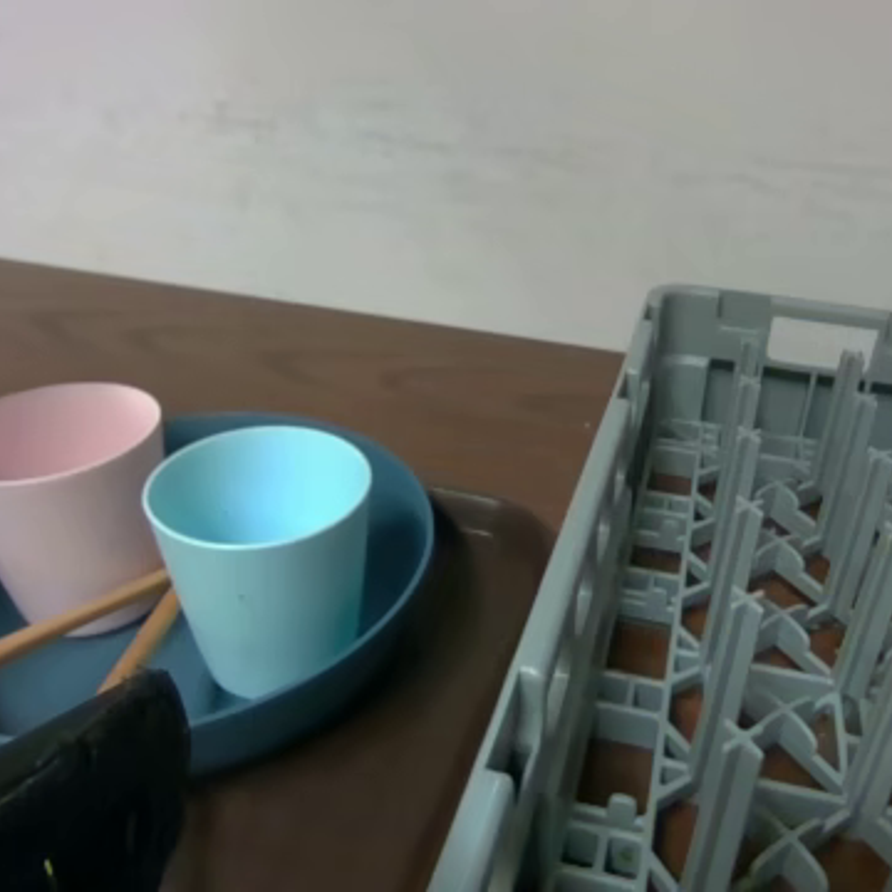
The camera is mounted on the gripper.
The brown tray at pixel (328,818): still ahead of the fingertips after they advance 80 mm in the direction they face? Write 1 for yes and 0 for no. 1
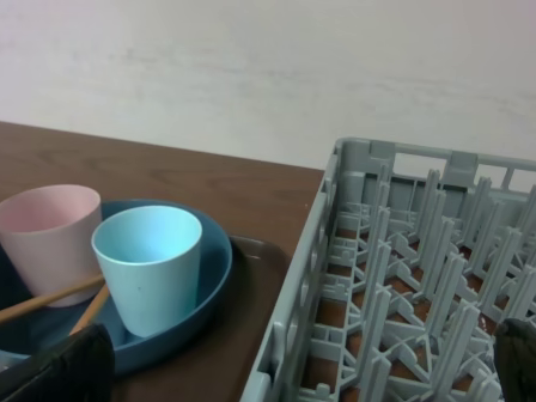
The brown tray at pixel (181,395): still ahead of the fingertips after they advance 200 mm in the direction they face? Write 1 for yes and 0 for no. 0
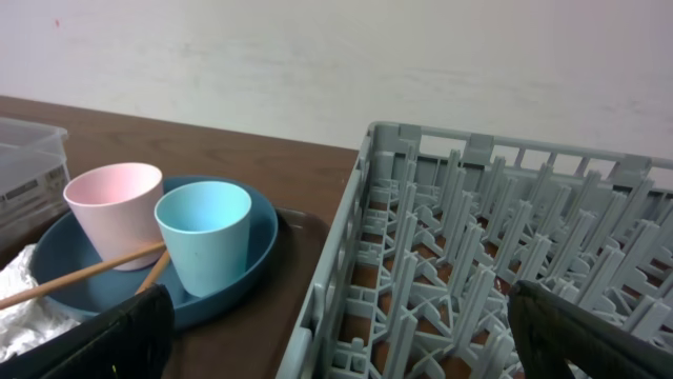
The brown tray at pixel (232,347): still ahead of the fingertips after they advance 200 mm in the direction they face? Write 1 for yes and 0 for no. 0
